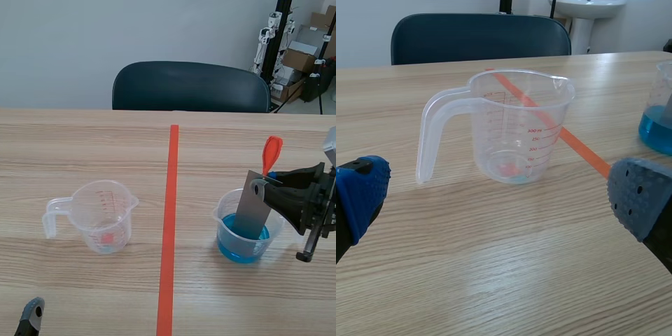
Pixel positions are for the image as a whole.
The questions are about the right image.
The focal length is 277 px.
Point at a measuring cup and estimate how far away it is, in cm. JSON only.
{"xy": [516, 121], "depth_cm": 21.5}
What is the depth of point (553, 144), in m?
0.253
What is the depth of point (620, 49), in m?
2.240
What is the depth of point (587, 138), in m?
0.351
